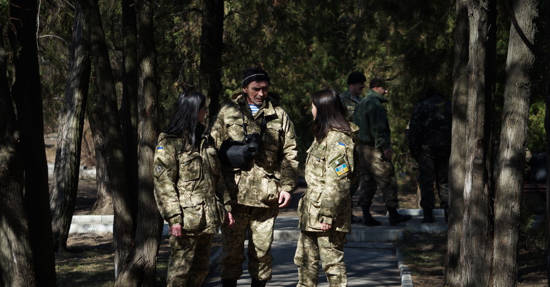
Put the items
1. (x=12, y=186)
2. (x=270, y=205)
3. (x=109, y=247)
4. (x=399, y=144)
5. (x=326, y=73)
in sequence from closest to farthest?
(x=12, y=186) → (x=270, y=205) → (x=109, y=247) → (x=399, y=144) → (x=326, y=73)

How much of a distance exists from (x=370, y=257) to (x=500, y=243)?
686cm

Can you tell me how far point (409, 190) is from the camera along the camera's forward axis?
38.4 meters

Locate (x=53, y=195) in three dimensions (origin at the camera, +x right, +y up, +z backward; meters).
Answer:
(-3.08, -0.73, -19.06)

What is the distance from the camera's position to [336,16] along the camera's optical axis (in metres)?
23.0

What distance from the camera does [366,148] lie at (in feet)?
68.5

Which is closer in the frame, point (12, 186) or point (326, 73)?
point (12, 186)

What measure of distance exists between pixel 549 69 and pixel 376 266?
10.3 metres

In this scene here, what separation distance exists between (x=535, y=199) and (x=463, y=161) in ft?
52.4

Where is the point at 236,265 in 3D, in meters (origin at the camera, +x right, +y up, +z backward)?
(-0.34, -1.07, -11.98)

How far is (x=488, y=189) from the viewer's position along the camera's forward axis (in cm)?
1104

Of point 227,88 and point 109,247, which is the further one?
point 227,88

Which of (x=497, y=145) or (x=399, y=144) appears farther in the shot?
(x=399, y=144)

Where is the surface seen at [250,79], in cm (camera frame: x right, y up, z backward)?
(-22, 56, -1196)

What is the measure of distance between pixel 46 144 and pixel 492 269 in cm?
5608

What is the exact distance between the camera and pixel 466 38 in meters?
13.1

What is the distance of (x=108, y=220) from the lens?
80.5ft

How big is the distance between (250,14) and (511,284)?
13.9m

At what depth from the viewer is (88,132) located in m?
56.6

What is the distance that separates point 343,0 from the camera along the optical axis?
771 inches

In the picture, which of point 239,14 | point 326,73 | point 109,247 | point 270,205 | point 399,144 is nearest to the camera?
point 270,205

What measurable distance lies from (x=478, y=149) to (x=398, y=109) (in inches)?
631

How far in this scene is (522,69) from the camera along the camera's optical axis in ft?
34.4
